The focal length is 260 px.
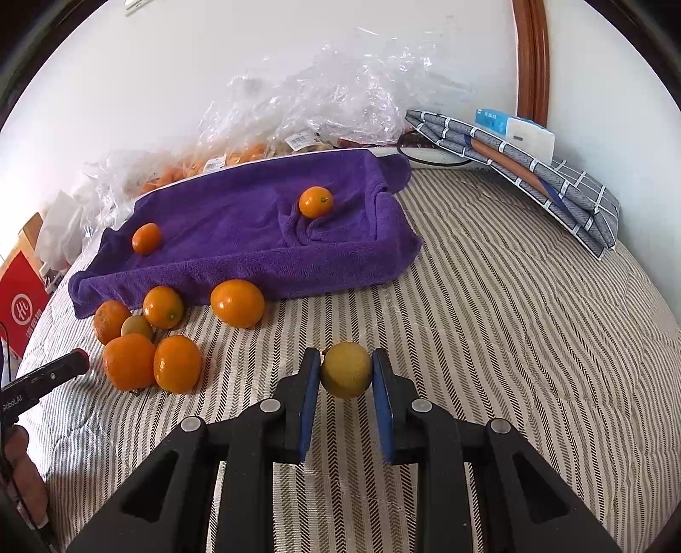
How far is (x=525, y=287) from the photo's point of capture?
16.5 centimetres

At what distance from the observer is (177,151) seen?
408 millimetres

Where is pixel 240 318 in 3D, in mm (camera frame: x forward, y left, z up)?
(152, 65, -18)

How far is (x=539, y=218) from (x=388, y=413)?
284 millimetres

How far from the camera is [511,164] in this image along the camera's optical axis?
22.8 cm

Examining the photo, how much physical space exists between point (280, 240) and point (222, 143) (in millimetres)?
328

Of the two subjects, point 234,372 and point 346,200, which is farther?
point 346,200

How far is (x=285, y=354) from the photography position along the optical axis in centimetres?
14.9

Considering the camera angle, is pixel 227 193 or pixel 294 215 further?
pixel 227 193

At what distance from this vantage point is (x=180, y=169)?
1.311 feet

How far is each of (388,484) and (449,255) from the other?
0.551 feet

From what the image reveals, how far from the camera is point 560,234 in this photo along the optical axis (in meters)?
0.210

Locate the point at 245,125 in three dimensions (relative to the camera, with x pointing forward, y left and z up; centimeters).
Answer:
(38.0, 18.0, 29.5)

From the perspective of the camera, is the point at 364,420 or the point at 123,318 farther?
the point at 123,318

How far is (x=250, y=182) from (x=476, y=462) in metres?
0.355

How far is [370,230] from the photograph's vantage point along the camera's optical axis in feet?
0.653

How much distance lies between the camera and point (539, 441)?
9.1 centimetres
